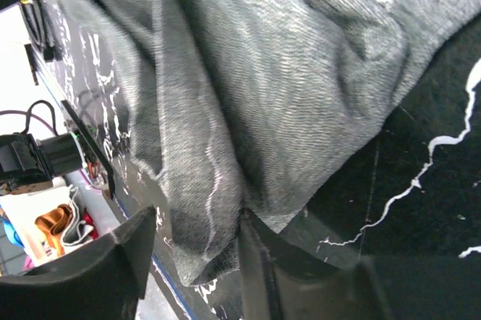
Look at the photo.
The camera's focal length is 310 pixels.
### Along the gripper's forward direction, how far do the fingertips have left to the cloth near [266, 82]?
1.9 centimeters

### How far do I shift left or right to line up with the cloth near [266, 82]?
2.9 centimeters to the right

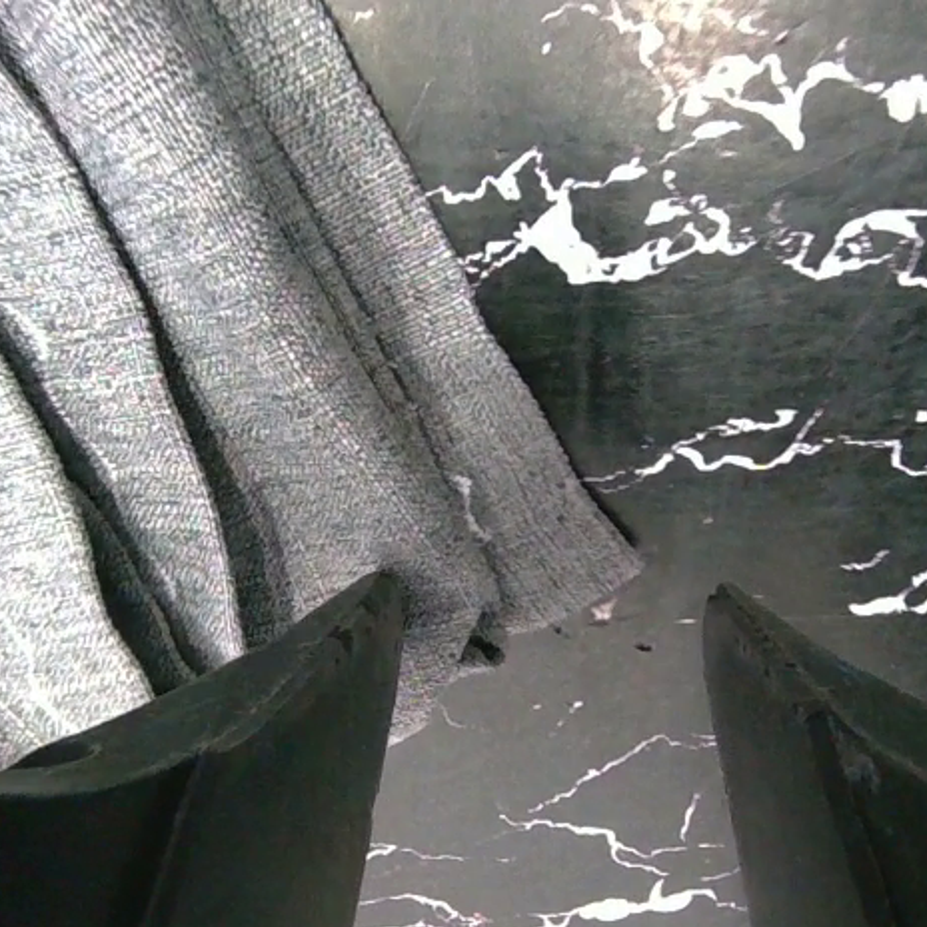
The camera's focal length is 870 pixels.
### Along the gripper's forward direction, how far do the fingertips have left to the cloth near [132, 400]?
1.0 centimeters

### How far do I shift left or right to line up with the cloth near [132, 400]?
6.1 centimeters to the left

